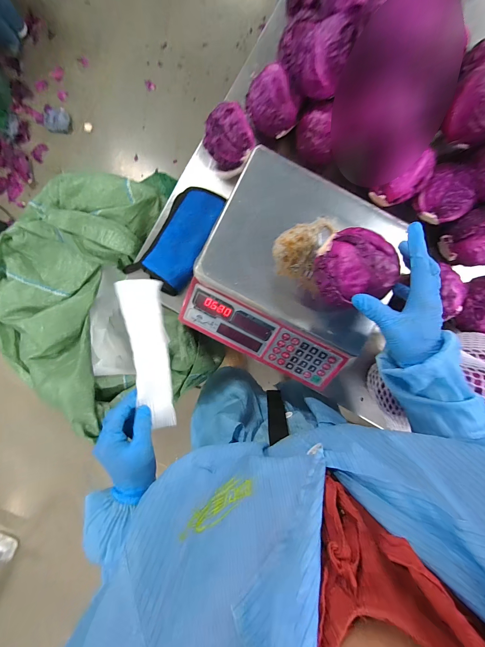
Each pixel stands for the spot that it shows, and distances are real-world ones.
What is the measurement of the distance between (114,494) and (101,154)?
142.7 cm

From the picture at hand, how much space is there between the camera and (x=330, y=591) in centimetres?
16.7

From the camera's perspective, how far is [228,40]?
1.161 m

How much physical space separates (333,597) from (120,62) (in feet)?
5.765

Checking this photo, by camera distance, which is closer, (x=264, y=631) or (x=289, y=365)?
(x=264, y=631)

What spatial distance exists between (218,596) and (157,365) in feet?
0.898

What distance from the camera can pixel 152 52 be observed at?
1.188 meters

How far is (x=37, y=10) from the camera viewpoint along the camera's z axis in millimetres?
1181

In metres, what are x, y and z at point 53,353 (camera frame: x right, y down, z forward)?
(-0.445, 0.071, 0.636)

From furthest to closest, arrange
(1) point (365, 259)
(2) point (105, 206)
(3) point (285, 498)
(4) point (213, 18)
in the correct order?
1. (4) point (213, 18)
2. (2) point (105, 206)
3. (1) point (365, 259)
4. (3) point (285, 498)

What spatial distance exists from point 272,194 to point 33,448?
6.018 ft

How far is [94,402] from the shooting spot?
0.599 metres

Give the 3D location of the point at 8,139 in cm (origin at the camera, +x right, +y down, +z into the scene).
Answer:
(-104.0, -81.9, 120.5)

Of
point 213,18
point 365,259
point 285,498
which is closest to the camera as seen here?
point 285,498

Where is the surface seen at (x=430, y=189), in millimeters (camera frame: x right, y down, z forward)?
(321, -229, 461)

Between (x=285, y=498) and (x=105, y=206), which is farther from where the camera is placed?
(x=105, y=206)

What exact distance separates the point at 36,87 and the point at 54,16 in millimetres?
294

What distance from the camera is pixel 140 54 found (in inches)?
46.65

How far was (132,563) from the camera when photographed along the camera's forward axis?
211 mm

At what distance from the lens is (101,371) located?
2.555 ft

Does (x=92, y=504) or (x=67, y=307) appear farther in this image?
(x=67, y=307)

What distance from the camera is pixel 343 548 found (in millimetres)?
178

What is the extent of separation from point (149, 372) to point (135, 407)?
1.95 inches
